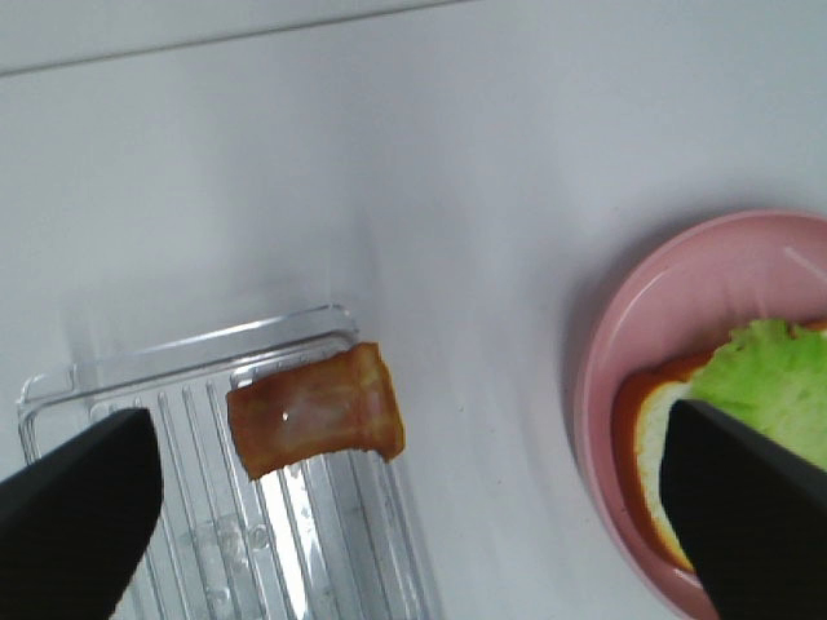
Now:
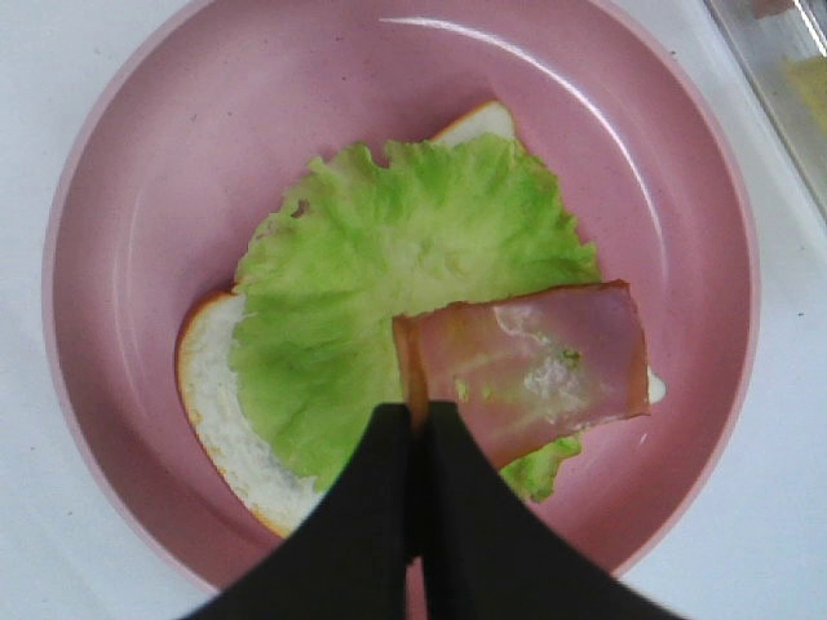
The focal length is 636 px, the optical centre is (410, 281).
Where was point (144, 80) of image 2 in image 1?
[672, 245]
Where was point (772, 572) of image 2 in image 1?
out of view
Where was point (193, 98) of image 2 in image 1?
[675, 259]
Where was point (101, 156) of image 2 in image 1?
[631, 277]
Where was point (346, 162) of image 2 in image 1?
[768, 327]
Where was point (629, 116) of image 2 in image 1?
out of view
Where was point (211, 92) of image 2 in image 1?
[685, 258]
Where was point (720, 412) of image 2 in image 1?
out of view
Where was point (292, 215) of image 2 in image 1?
[736, 348]
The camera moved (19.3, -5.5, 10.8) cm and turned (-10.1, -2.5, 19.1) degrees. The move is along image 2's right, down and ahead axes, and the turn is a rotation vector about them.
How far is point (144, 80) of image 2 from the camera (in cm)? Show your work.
Match in image 1: (672, 245)
Lens distortion: small
With the camera's turn undone = (672, 245) rotated by (10.1, 2.5, -19.1) degrees = (668, 36)
Disparity in x = 668 − 144 = 524 px
Pixels from centre = 668 − 410 = 258 px
Depth = (focal length × move right − pixels from centre × move ahead) / disparity = (636 × 19.3 − 258 × 10.8) / 524 = (12274.8 − 2786.4) / 524 = 9488.4 / 524 = 18.1 cm
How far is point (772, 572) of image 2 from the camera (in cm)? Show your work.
Match in image 1: out of view, so can't triangulate
Depth by eye ≈ 23.6 cm
